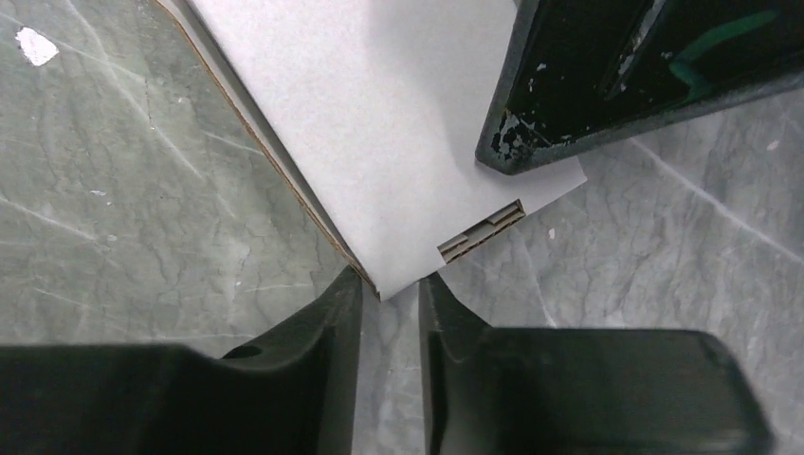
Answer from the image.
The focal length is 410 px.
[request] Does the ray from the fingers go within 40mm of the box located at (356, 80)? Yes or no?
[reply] no
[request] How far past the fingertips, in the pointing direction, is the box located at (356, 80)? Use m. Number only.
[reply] 0.022
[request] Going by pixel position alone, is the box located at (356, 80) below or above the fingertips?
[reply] above
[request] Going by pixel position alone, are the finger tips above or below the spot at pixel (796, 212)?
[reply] below
